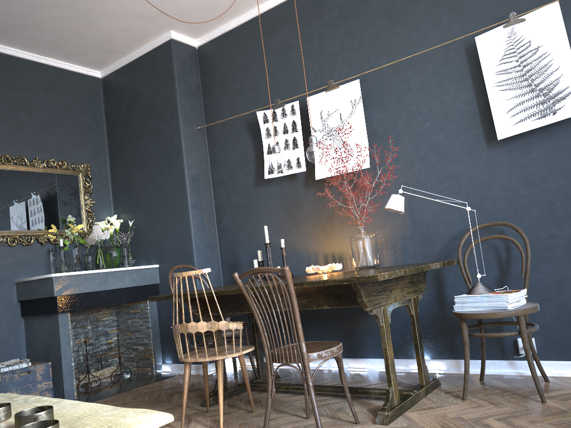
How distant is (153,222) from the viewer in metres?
4.56

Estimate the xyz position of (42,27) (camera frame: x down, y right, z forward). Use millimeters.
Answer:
(-1600, -1997, 4057)

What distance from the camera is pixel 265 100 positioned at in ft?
13.6

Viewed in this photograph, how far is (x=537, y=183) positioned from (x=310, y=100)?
1692 millimetres

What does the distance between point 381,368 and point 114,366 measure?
258 centimetres

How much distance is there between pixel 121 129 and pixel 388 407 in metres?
3.70

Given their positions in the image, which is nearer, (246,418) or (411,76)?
(246,418)

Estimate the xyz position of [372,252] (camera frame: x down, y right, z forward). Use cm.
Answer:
(20, 57, 324)

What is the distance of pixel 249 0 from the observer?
4.04m

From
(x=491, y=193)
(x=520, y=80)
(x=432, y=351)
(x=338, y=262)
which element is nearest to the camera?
(x=520, y=80)

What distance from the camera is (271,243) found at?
411cm

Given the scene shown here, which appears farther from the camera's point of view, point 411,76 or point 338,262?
point 338,262

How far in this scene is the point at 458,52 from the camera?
319 cm

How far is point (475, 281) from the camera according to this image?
312 centimetres

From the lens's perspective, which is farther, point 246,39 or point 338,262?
point 246,39

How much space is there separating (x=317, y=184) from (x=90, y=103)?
8.51 ft

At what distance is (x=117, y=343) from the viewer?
430 centimetres

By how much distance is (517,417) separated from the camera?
2250mm

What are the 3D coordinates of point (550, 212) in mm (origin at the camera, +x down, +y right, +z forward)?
(-57, 1539, 2869)

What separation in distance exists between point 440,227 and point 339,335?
1119 millimetres

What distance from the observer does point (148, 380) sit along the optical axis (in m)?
4.14

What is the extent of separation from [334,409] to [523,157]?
184cm

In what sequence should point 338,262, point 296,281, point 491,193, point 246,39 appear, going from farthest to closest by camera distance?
point 246,39 → point 338,262 → point 491,193 → point 296,281
